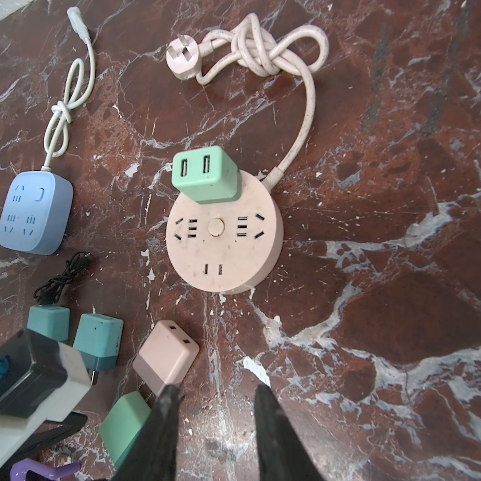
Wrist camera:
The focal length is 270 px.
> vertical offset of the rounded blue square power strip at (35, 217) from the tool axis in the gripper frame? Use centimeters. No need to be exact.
The TCP, moving up or down in the gripper's frame to center on the rounded blue square power strip at (35, 217), needs to go 4 cm down.
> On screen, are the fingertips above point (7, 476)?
Yes.
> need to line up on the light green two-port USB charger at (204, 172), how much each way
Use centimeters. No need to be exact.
Move 0 cm left and 4 cm up to align with the light green two-port USB charger at (204, 172).
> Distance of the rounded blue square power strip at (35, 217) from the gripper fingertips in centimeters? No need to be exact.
33 cm.
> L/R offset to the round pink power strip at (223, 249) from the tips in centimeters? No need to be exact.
Just about 1 cm right.
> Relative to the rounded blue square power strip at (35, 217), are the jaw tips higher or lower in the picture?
The jaw tips are lower in the picture.
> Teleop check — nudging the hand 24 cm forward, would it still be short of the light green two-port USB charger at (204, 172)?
No
